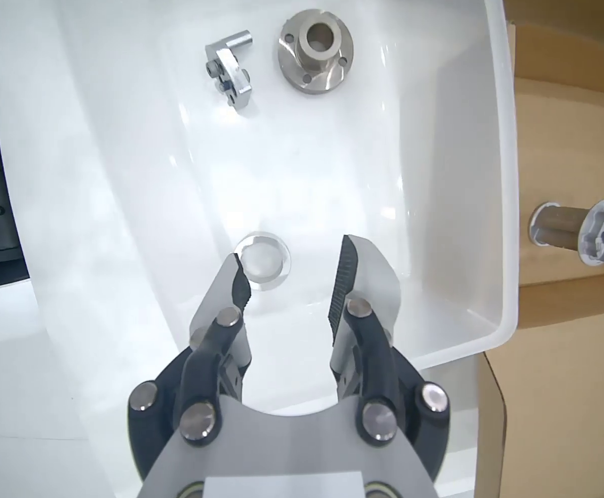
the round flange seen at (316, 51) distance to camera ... 0.159 m
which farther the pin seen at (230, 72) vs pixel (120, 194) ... Pixel (120, 194)
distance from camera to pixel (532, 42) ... 0.142 m
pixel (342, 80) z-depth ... 0.180 m
